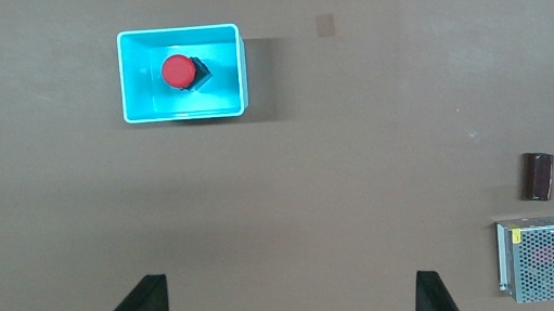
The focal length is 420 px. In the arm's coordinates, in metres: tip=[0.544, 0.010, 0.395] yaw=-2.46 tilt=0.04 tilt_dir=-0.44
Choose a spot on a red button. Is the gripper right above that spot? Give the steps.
Red button: at (179, 70)
Where the gripper would land: (319, 153)
Error right in the picture ≈ -0.155 m
Error up in the picture ≈ 0.109 m
Picture right, in the arm's axes = (cos(yaw), sin(yaw)) = (cos(-2.46), sin(-2.46)) = (-0.777, -0.630)
Picture up, in the arm's axes = (-sin(yaw), cos(yaw)) = (0.630, -0.777)
Move = error right * picture right + error up * picture up = -0.155 * (-0.777, -0.630) + 0.109 * (0.630, -0.777) = (0.189, 0.013) m
Goal = tip + move = (0.544, 0.010) + (0.189, 0.013) = (0.733, 0.023) m
Distance to move = sqrt(0.189^2 + 0.013^2) = 0.189 m
Lined up (within 0.02 m)? 0.189 >= 0.02, so no
